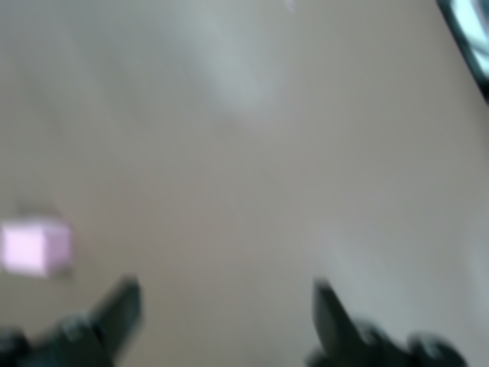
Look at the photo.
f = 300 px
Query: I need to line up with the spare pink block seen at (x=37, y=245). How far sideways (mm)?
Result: 291 millimeters left.
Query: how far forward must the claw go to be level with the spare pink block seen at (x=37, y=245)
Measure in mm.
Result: 253 millimeters.
